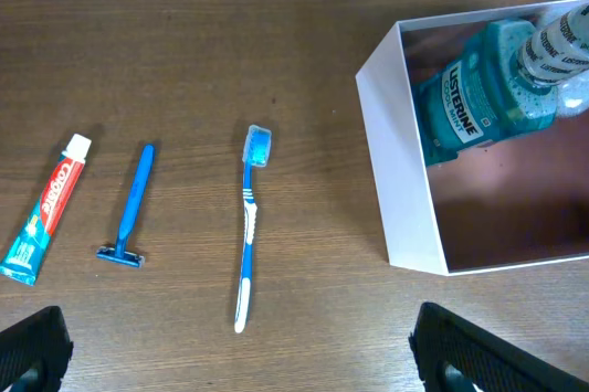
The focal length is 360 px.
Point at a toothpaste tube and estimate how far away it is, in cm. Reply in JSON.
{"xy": [20, 264], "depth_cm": 31.8}
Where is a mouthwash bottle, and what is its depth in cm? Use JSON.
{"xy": [487, 102], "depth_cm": 22.9}
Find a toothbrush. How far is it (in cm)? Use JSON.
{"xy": [259, 140], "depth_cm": 33.4}
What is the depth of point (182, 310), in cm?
32.9
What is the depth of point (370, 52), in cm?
36.2
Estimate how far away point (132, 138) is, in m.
0.347
